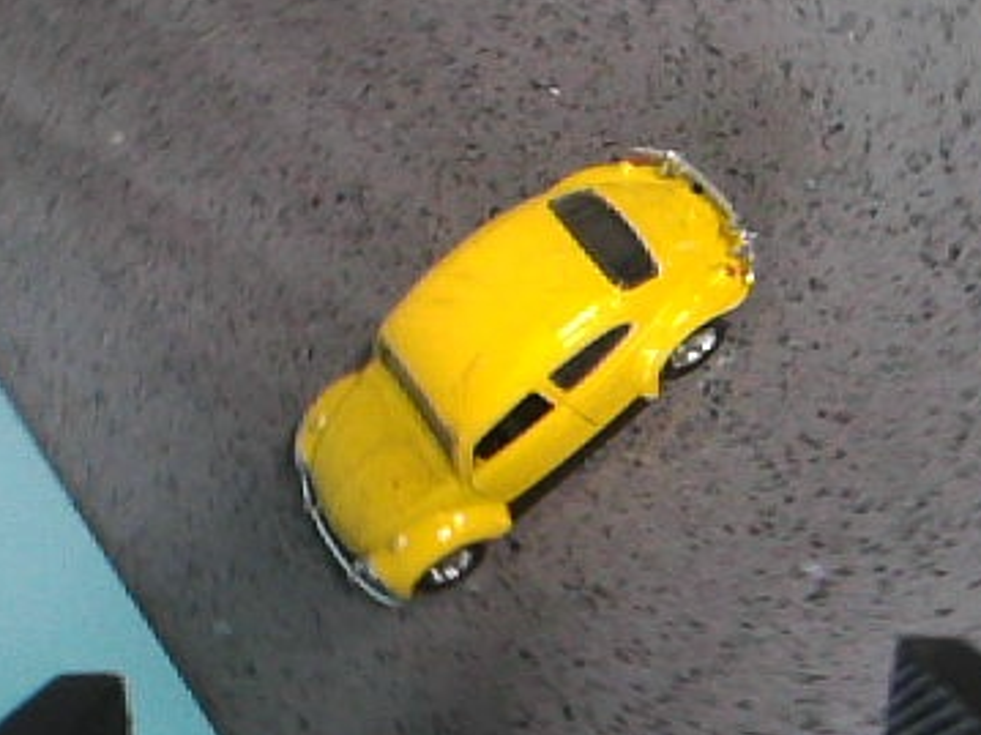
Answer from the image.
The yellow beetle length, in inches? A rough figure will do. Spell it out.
four inches
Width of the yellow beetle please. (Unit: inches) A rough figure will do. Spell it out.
two inches
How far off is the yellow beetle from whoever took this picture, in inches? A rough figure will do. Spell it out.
ten inches
